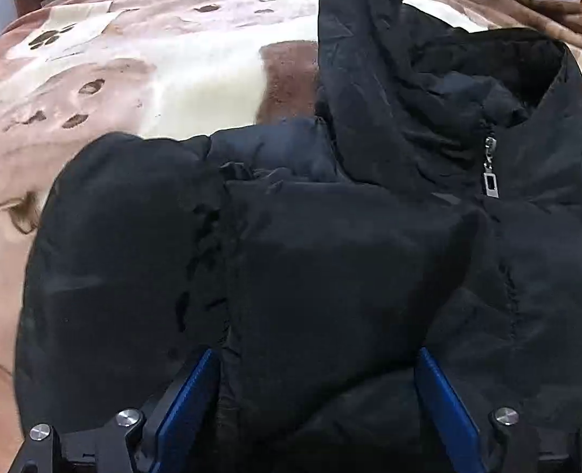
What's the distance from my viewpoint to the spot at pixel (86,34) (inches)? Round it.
Somewhere near 17 inches.
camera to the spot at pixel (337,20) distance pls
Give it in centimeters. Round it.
That's 22 centimeters.
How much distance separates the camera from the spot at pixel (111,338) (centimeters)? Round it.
I'd say 10 centimeters.
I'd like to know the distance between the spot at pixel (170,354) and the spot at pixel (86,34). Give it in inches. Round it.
About 25 inches.
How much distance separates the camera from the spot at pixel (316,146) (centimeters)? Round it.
Roughly 20 centimeters.
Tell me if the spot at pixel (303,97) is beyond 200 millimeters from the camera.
yes
